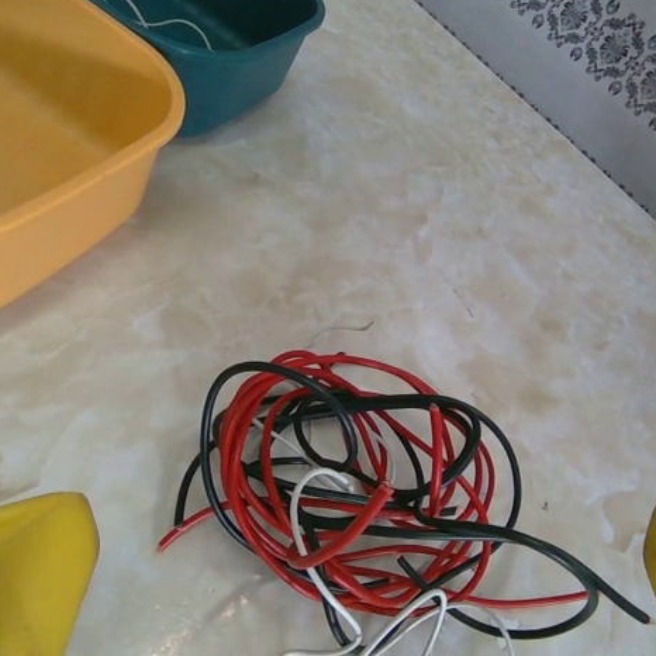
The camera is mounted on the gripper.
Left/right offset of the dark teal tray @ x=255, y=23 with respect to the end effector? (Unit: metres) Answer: 0.082 metres to the left
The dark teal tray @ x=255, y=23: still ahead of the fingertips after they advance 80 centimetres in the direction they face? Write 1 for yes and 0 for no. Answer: 0
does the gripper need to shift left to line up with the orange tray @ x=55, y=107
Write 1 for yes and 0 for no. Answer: 1
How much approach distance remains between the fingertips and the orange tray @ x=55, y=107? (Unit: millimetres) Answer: About 231 millimetres
